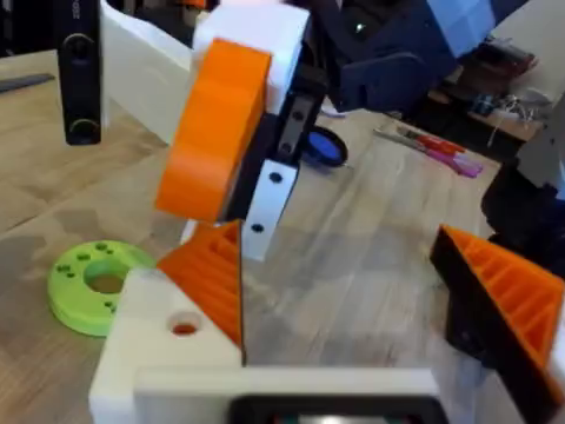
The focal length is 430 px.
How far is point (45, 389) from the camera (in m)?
0.275
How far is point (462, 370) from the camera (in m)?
0.383
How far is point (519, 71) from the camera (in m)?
1.792
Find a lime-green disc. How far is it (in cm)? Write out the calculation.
Location: (91, 270)
Opposite edges: (63, 324), (120, 242)
Apparent size = √((120 - 63)² + (324 - 242)²) = 100 px
Actual size ≈ 8.2 cm
Distance = focal length × actual size / apparent size = 430 × 8.2 / 100 = 35.3 cm
